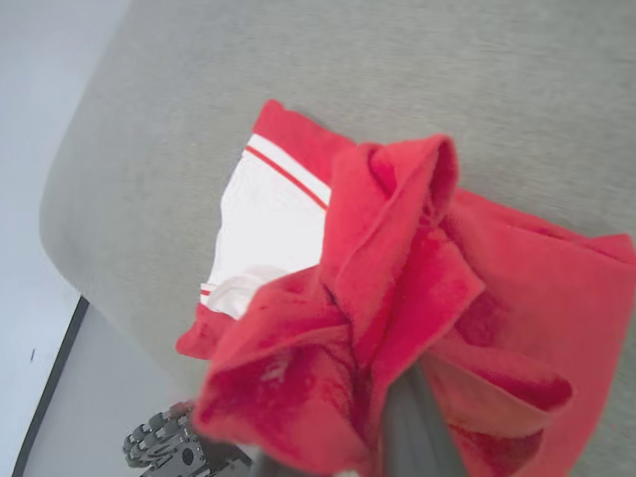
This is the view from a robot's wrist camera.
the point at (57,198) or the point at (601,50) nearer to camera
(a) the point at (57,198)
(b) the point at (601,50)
b
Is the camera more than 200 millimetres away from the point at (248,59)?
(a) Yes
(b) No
a
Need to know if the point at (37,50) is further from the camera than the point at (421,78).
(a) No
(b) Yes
b
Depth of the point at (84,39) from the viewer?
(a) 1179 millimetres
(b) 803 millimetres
b
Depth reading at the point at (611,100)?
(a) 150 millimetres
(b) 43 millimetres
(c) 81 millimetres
a
